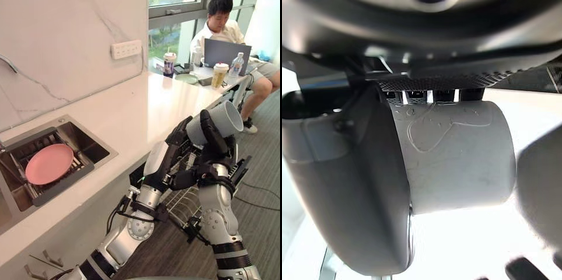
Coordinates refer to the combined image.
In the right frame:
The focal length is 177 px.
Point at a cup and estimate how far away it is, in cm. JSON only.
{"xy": [454, 158], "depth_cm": 8.6}
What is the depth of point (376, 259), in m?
0.064
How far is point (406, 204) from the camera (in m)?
0.076
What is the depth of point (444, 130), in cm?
8.8
